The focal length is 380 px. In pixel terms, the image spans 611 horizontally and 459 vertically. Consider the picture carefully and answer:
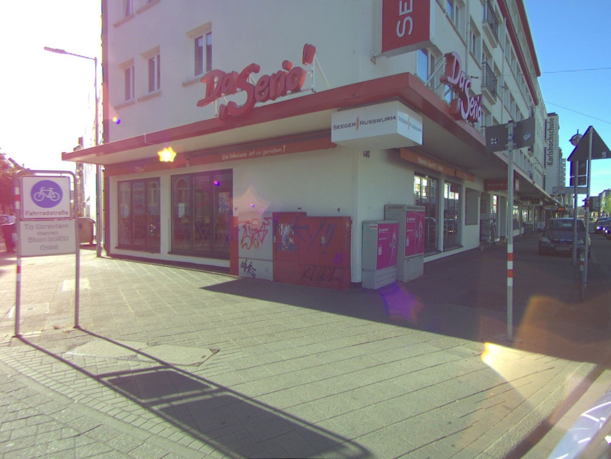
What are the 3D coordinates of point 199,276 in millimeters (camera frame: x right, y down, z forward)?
(-2597, 1102, 9169)

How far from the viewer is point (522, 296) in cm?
732

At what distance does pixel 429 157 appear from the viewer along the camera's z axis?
10.3 metres

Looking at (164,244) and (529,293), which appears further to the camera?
(164,244)

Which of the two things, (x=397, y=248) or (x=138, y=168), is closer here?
(x=397, y=248)

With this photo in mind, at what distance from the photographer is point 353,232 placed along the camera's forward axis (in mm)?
8004

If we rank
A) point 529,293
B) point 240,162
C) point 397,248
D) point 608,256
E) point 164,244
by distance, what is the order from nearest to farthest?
point 529,293 < point 397,248 < point 240,162 < point 164,244 < point 608,256

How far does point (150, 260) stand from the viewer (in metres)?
12.2

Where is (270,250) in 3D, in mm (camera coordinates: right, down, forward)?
(-824, 469, 8924)

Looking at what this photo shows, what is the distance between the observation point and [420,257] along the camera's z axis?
9524 mm

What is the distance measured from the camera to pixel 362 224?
8040 mm

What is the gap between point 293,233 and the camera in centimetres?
847

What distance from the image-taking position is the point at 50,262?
12295mm

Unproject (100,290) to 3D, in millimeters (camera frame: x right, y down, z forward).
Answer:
(-4185, 1195, 7562)

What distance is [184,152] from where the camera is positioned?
10723 mm

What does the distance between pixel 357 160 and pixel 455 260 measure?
21.7 feet

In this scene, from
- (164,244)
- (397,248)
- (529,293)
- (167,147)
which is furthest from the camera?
(164,244)

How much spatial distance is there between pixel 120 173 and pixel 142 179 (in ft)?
4.30

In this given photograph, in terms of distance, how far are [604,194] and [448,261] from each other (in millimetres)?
4626

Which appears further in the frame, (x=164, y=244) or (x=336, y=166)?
(x=164, y=244)

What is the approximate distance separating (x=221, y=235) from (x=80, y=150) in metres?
5.18

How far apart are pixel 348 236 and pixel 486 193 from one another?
50.2 feet

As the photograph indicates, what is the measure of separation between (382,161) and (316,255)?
263 centimetres
